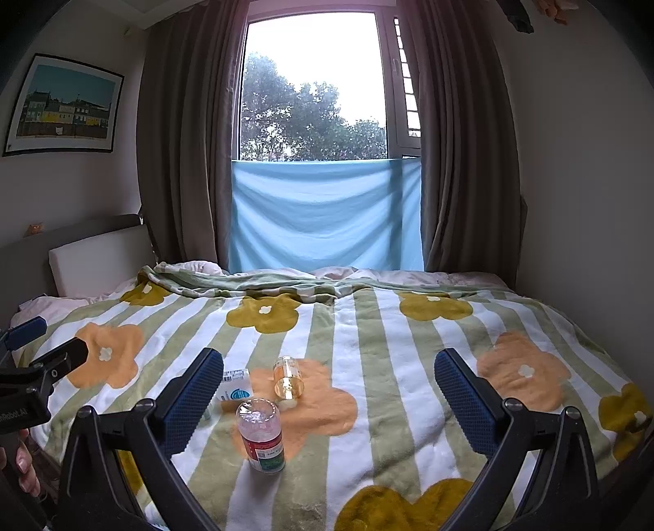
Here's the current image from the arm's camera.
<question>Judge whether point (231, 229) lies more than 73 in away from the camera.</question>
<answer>no</answer>
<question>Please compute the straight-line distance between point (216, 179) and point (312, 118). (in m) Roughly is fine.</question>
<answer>0.53 m</answer>
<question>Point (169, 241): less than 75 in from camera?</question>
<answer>yes</answer>
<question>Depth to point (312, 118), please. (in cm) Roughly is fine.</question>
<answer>103 cm</answer>
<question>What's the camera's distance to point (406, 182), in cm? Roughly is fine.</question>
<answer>108 cm</answer>
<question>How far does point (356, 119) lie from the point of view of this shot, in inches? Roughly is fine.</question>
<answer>40 in</answer>
